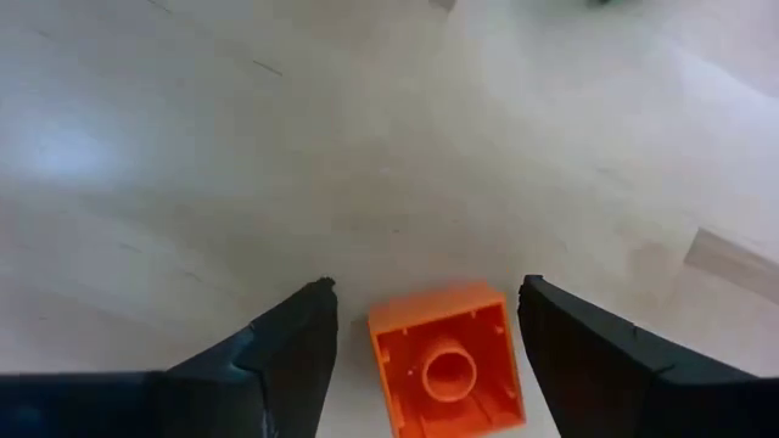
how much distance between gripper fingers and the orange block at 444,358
The fingertips are 0.020 meters from the orange block at 444,358.
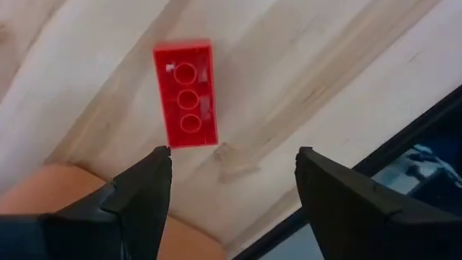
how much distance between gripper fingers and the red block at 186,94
The fingertips are 0.061 meters from the red block at 186,94.
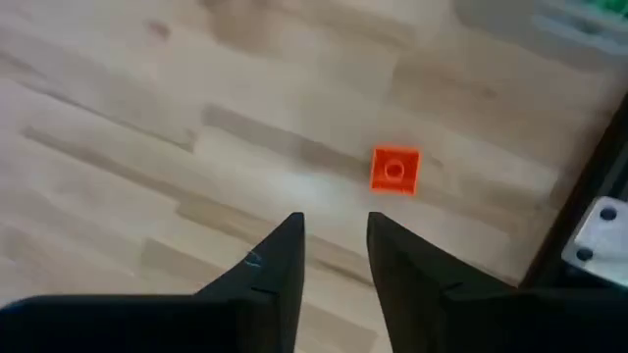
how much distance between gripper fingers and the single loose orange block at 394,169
The fingertips are 0.122 meters from the single loose orange block at 394,169.
